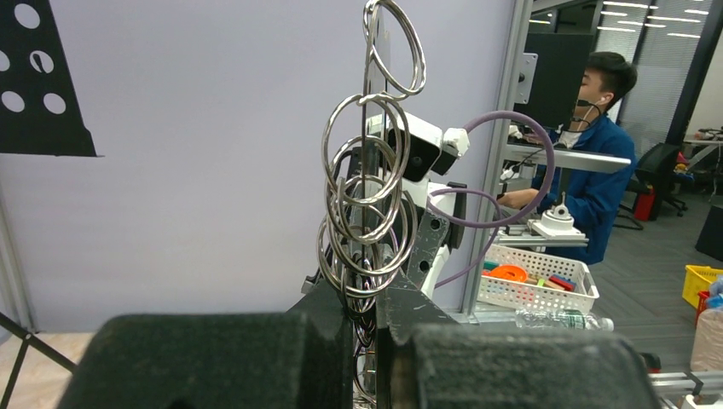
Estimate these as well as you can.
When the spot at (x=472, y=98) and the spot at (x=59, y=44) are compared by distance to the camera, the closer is the spot at (x=59, y=44).
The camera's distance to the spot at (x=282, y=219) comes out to 0.820 m.
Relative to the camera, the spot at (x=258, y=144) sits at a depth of 0.761 m.
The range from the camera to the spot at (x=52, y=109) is 0.407 m.
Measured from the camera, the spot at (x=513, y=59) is 0.741 m away.
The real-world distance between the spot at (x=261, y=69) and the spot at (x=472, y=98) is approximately 0.436 m.
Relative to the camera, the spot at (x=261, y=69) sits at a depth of 0.714 m.
